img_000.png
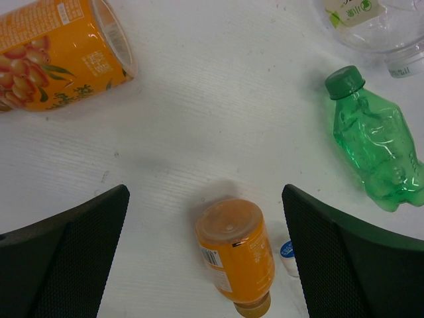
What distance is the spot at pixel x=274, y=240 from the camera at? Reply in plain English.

The spot at pixel x=274, y=240 sits about 28.8 cm away.

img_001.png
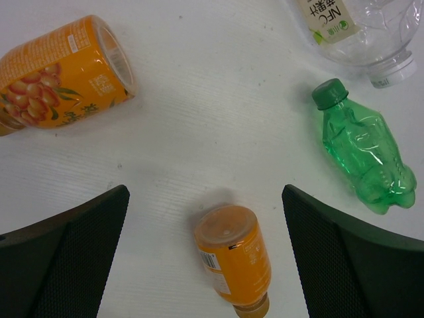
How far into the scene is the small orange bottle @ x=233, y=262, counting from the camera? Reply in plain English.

Roughly 21.9 cm.

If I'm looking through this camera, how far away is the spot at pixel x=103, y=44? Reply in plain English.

The depth is 17.2 cm.

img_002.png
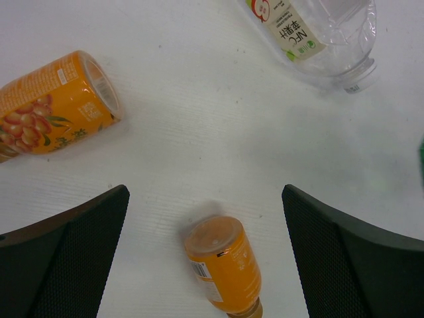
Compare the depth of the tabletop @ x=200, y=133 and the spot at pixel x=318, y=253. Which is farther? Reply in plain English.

That would be the tabletop @ x=200, y=133.

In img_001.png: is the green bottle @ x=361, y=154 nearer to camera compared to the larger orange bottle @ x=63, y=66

nope

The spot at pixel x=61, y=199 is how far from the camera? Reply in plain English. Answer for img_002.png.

The camera is 24.8 cm from the spot at pixel x=61, y=199.

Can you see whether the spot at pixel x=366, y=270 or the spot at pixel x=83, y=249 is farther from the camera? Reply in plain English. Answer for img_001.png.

The spot at pixel x=83, y=249 is the farther one.

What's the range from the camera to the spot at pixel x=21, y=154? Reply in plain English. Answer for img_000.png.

21.0 cm from the camera.

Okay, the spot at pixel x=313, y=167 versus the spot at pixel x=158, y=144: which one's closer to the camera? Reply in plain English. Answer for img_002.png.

The spot at pixel x=158, y=144 is closest.

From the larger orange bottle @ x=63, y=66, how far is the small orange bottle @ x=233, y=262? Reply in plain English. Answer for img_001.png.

Best guess: 19.3 cm.

